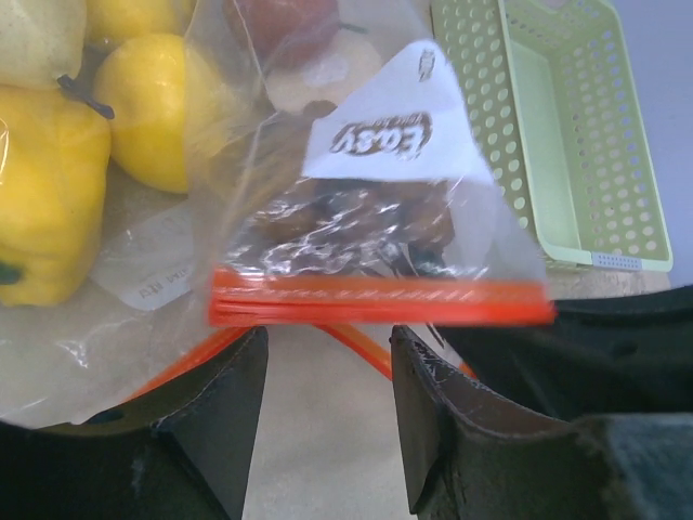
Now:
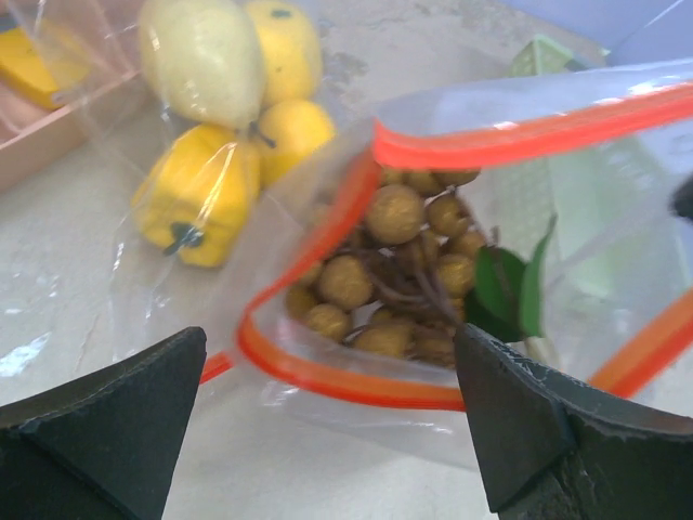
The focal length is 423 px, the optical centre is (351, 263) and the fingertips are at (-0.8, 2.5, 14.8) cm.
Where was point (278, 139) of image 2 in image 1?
[128, 100]
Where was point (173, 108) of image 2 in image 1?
out of view
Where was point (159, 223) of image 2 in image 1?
out of view
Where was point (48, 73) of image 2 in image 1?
out of view
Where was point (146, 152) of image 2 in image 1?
out of view
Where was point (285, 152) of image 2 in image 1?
[142, 120]
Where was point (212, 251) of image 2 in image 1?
[43, 287]
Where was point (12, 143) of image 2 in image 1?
out of view
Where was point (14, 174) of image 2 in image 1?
out of view
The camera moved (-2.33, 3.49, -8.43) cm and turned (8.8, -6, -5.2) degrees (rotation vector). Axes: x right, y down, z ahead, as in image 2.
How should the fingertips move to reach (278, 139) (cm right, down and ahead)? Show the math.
In image 1: (128, 100)
Lens distortion: small
With the camera's turn undone = (128, 100) rotated by (-8.8, 6, 5.2) degrees = (202, 161)
Disparity in x = 202 - 278 = -76 px
Pixels from centre = 202 - 351 = -149 px
Depth = (focal length * move right - pixels from centre * move ahead) / disparity = (423 * (-2.33) - (-149) * (-8.43)) / (-76) = (-985.59 - 1256.07) / (-76) = -2241.66 / (-76) = 29.5 cm
Right of the camera = (x - centre x) * depth / focal length = (278 - 351) * 29.5 / 423 = -5.1 cm
Down from the camera = (y - centre y) * depth / focal length = (139 - 263) * 29.5 / 423 = -8.6 cm
Offset = (right, down, depth) - fingertips = (-5.1, -8.6, 29.5) - (-0.8, 2.5, 14.8) = (-4.3, -11.1, 14.7) cm
Is that point where the fingertips would close? no
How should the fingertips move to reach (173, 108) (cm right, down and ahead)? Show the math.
In image 1: out of view, so can't triangulate
Estimated depth ~ 25.6 cm
Right of the camera ~ -10.9 cm
Down from the camera ~ -9.5 cm
Offset = (right, down, depth) - fingertips = (-10.9, -9.5, 25.6) - (-0.8, 2.5, 14.8) = (-10.1, -12.0, 10.8) cm
Is that point where the fingertips would close? no
